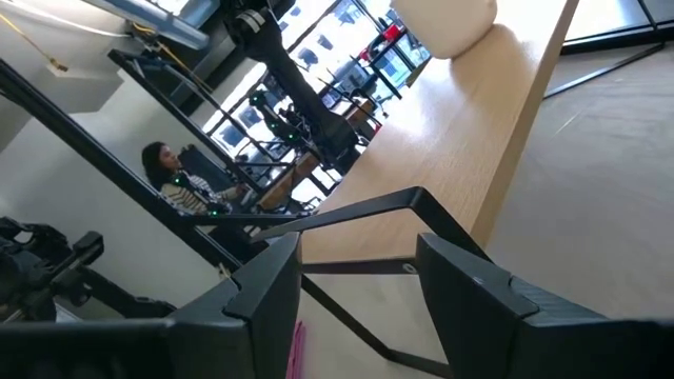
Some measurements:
Operator: what's the forward distance to the white mug from the fingertips along the gripper's axis
A. 283 mm B. 184 mm C. 434 mm
Robot: A. 283 mm
Operator: Do I correct left or right to get aligned with the white mug?
A. left B. right
Robot: B. right
Operator: Tell me the up/down offset of the white mug relative to the end effector's line of sight in the wrist image.
A. up 91 mm B. down 91 mm
Robot: A. up 91 mm
